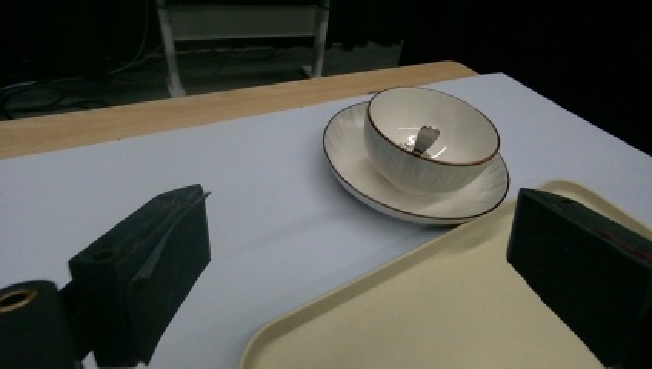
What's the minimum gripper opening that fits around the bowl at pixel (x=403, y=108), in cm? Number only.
11.5

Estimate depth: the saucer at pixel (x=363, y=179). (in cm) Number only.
32.4

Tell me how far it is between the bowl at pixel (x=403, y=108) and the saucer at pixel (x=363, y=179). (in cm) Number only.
7.9

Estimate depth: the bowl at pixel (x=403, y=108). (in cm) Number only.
32.3

